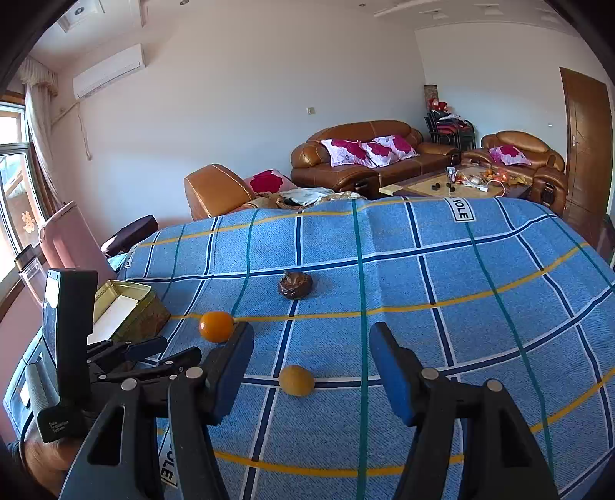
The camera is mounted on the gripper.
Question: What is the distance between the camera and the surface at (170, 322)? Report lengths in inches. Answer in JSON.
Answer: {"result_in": 11.2}

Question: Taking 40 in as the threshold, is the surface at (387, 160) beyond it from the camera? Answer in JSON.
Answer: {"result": true}

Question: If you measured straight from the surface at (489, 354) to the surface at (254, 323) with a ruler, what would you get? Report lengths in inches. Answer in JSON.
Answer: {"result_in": 9.7}

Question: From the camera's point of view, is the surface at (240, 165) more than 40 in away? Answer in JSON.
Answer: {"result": true}

